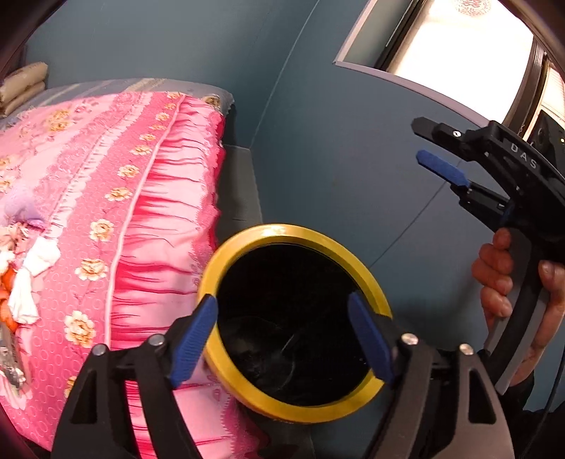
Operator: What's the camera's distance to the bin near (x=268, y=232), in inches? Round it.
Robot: 12 in.
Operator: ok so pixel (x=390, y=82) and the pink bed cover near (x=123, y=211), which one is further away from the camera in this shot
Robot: Pixel (x=390, y=82).
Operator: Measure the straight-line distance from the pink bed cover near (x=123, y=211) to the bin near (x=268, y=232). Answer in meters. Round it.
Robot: 0.26 m.
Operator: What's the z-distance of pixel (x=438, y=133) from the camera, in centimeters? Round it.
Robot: 12 cm.
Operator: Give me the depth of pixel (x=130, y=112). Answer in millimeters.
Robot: 531 mm.
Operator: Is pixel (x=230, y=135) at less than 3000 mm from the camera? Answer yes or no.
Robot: Yes.
